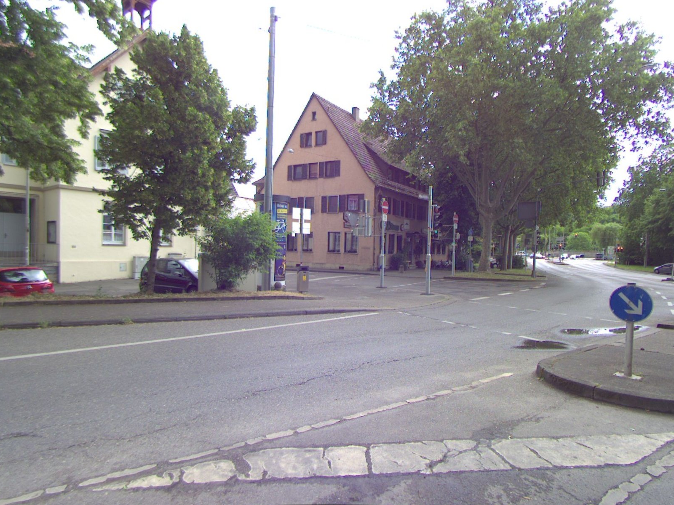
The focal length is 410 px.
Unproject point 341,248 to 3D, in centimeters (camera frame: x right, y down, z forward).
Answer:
(31, -36, 3392)

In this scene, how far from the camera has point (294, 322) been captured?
339 inches

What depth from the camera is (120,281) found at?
802 inches

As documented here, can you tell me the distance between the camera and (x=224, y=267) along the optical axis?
39.2 ft

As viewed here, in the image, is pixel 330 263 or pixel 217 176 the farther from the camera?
pixel 330 263

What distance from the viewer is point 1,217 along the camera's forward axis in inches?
825

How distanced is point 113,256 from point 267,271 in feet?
39.5

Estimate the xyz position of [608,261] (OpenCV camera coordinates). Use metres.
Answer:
(49.06, 1.57, 76.16)

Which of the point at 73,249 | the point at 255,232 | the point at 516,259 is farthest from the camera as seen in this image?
the point at 516,259

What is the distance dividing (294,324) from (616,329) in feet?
22.4

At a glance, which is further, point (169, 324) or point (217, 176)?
point (217, 176)

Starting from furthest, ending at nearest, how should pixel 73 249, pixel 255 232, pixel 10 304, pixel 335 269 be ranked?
pixel 335 269 → pixel 73 249 → pixel 255 232 → pixel 10 304

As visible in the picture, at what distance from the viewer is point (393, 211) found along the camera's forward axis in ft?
118

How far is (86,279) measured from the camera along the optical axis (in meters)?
20.7

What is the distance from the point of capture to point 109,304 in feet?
30.0

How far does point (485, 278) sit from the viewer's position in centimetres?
2528

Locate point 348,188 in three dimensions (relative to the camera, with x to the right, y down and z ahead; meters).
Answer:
(0.92, -4.93, 33.55)

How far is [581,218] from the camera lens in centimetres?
5312

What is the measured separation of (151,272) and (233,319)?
445 cm

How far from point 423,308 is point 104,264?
17914mm

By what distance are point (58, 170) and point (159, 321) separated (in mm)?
8681

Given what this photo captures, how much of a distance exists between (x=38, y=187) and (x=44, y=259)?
4309mm

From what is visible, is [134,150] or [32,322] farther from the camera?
[134,150]
